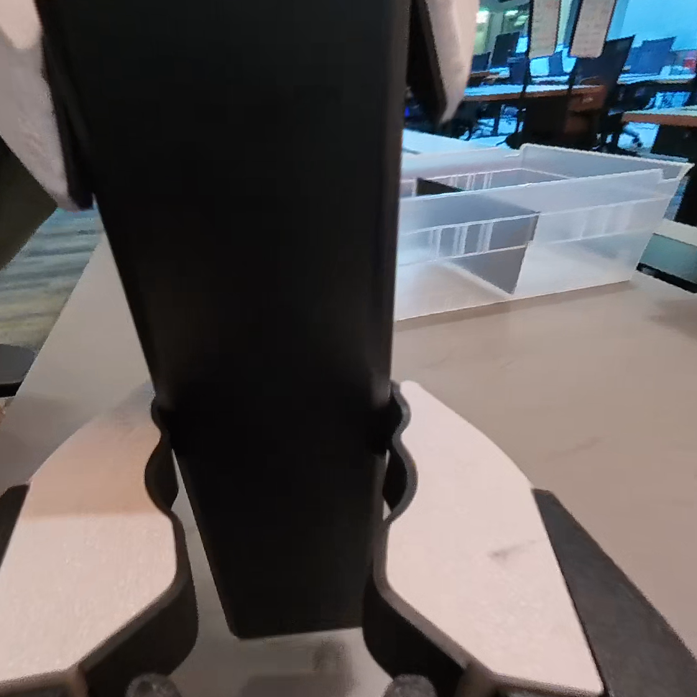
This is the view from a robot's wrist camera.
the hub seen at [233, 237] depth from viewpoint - 8 centimeters
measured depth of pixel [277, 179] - 8 centimeters
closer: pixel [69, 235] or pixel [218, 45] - pixel [218, 45]
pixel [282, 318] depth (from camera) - 9 centimeters
